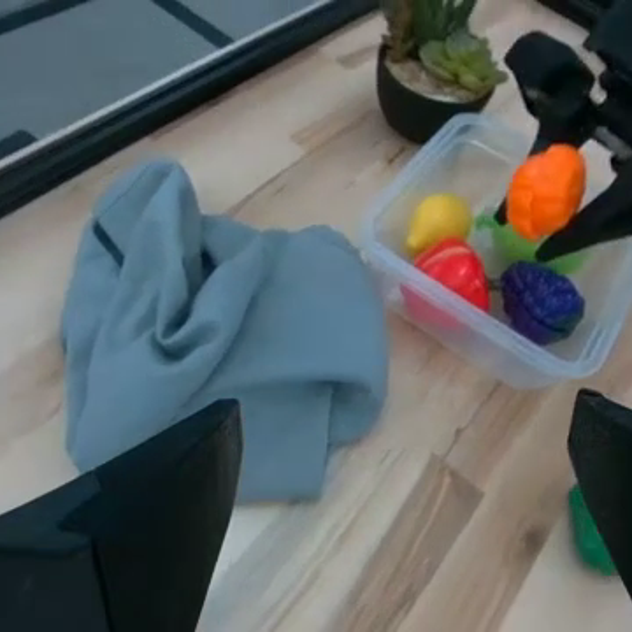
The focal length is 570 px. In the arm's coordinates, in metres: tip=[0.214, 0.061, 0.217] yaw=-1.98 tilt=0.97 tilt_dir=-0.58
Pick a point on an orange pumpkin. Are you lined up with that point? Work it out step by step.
Orange pumpkin: at (548, 181)
Where the gripper would land if lowered vertically: (268, 602)
Gap right in the picture ≈ 0.128 m
Gap up in the picture ≈ 0.204 m
Picture right, in the arm's axes = (cos(yaw), sin(yaw)) = (cos(-1.98), sin(-1.98)) = (-0.398, -0.917)
Picture up, in the arm's axes = (-sin(yaw), cos(yaw)) = (0.917, -0.398)
Move = gap right * picture right + gap up * picture up = 0.128 * (-0.398, -0.917) + 0.204 * (0.917, -0.398) = (0.136, -0.199) m
Target = tip + move = (0.214, 0.061) + (0.136, -0.199) = (0.350, -0.138) m
Length of the move = sqrt(0.136^2 + (-0.199)^2) = 0.241 m
Lined up (within 0.02 m)? 0.241 >= 0.02, so no
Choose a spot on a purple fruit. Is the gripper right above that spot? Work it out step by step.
Purple fruit: at (545, 306)
Where the gripper would land if lowered vertically: (268, 602)
Gap right in the picture ≈ 0.157 m
Gap up in the picture ≈ 0.170 m
Picture right, in the arm's axes = (cos(yaw), sin(yaw)) = (cos(-1.98), sin(-1.98)) = (-0.398, -0.917)
Picture up, in the arm's axes = (-sin(yaw), cos(yaw)) = (0.917, -0.398)
Move = gap right * picture right + gap up * picture up = 0.157 * (-0.398, -0.917) + 0.170 * (0.917, -0.398) = (0.093, -0.212) m
Target = tip + move = (0.214, 0.061) + (0.093, -0.212) = (0.307, -0.151) m
Length of the move = sqrt(0.093^2 + (-0.212)^2) = 0.232 m
Lined up (within 0.02 m)? 0.232 >= 0.02, so no
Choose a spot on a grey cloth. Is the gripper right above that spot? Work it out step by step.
Grey cloth: at (222, 309)
Where the gripper would land if lowered vertically: (268, 602)
Gap right in the picture ≈ -0.043 m
Gap up in the picture ≈ 0.124 m
Picture right, in the arm's axes = (cos(yaw), sin(yaw)) = (cos(-1.98), sin(-1.98)) = (-0.398, -0.917)
Picture up, in the arm's axes = (-sin(yaw), cos(yaw)) = (0.917, -0.398)
Move = gap right * picture right + gap up * picture up = -0.043 * (-0.398, -0.917) + 0.124 * (0.917, -0.398) = (0.131, -0.010) m
Target = tip + move = (0.214, 0.061) + (0.131, -0.010) = (0.345, 0.051) m
Length of the move = sqrt(0.131^2 + (-0.010)^2) = 0.131 m
Lined up (within 0.02 m)? 0.131 >= 0.02, so no
